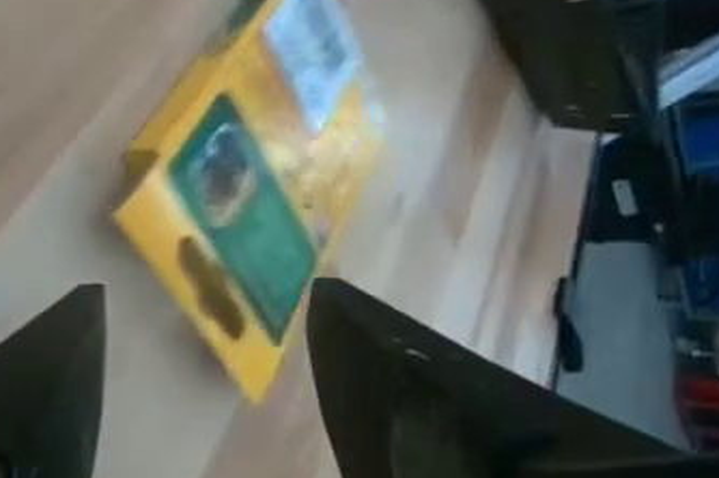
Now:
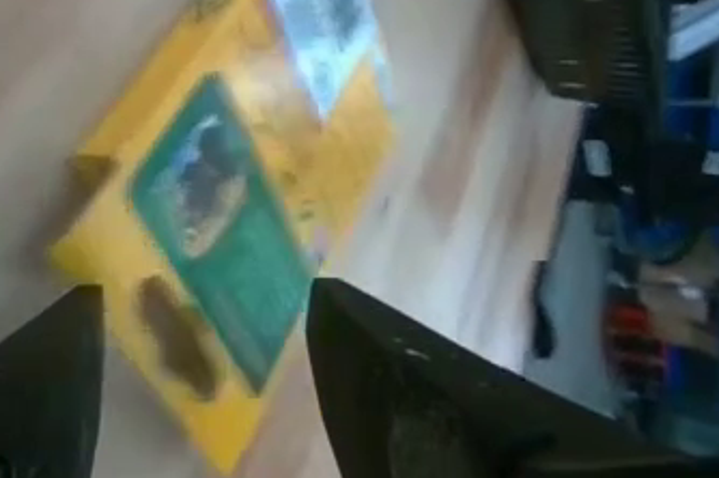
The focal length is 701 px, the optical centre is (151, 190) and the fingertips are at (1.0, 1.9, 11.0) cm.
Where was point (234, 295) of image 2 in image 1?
[252, 260]
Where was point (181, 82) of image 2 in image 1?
[202, 98]
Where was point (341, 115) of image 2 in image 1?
[333, 128]
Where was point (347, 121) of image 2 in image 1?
[339, 133]
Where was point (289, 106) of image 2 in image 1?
[288, 119]
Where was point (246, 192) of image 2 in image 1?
[256, 182]
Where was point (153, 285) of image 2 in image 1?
[189, 242]
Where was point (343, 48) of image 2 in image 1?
[331, 76]
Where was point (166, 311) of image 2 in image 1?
[200, 263]
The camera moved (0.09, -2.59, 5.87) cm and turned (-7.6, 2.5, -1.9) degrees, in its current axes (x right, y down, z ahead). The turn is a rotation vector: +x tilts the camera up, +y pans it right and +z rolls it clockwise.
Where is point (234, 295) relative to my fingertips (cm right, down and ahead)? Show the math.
Same point in image 1: (252, 260)
Lens distortion: small
With the camera's turn undone = (252, 260) rotated by (7.6, -2.5, 1.9) degrees = (220, 169)
Shift in y = 169 - 295 = -126 px
Pixels from centre = 169 - 190 = -21 px
Depth = (focal length × move down - pixels from centre × move ahead) / shift = (701 × (-2.59) - (-21) × 5.87) / (-126) = (-1815.59 - (-123.27)) / (-126) = -1692.32 / (-126) = 13.4 cm
Right of the camera = (x - centre x) × depth / focal length = (234 - 151) × 13.4 / 701 = 1.6 cm
Down from the camera = (y - centre y) × depth / focal length = (295 - 190) × 13.4 / 701 = 2.0 cm
From the fingertips = (right, down, depth) - fingertips = (1.6, 2.0, 13.4) - (1.0, 1.9, 11.0) = (0.6, 0.1, 2.4) cm
If I closed now, would that point be between the fingertips? no
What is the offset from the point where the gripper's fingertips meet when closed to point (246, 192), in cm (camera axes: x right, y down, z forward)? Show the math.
Same point in image 1: (256, 182)
Lens distortion: small
With the camera's turn undone = (256, 182) rotated by (7.6, -2.5, 1.9) degrees = (228, 92)
Shift in y = 92 - 192 = -100 px
Pixels from centre = 92 - 190 = -98 px
Depth = (focal length × move down - pixels from centre × move ahead) / shift = (701 × (-2.59) - (-98) × 5.87) / (-100) = (-1815.59 - (-575.26)) / (-100) = -1240.33 / (-100) = 12.4 cm
Right of the camera = (x - centre x) × depth / focal length = (246 - 151) × 12.4 / 701 = 1.7 cm
Down from the camera = (y - centre y) × depth / focal length = (192 - 190) × 12.4 / 701 = 0.0 cm
From the fingertips = (right, down, depth) - fingertips = (1.7, 0.0, 12.4) - (1.0, 1.9, 11.0) = (0.7, -1.9, 1.4) cm
If I closed now, would that point be between the fingertips? no
